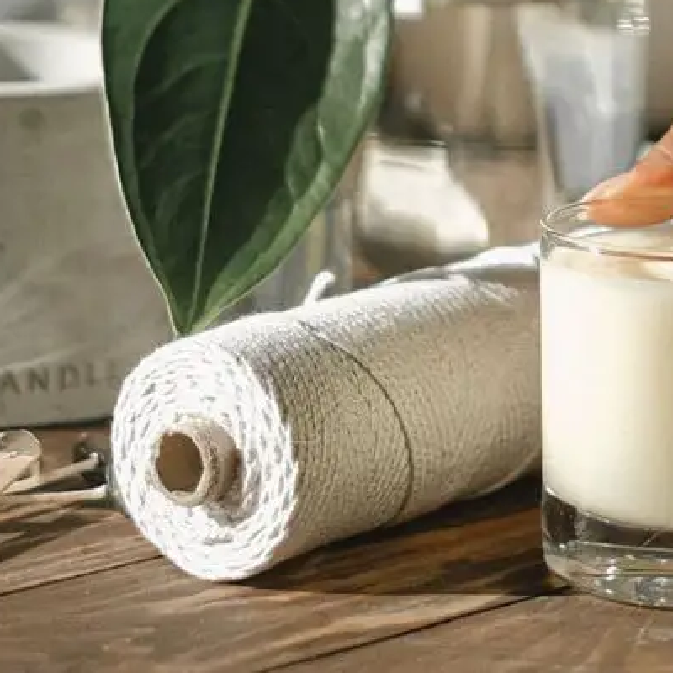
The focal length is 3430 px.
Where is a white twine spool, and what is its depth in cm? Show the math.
Location: (330, 418)
Opposite edges: (120, 497), (537, 337)
Span in the image = sqrt((537 - 120)^2 + (497 - 337)^2) = 447 px
Physical span: about 12.4 cm
Distance = focal length * physical span / span in the image = 3430 * 12.4 / 447 = 95.1 cm
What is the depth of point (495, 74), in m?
1.236
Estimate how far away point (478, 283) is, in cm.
102.0
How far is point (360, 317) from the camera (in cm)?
97.8
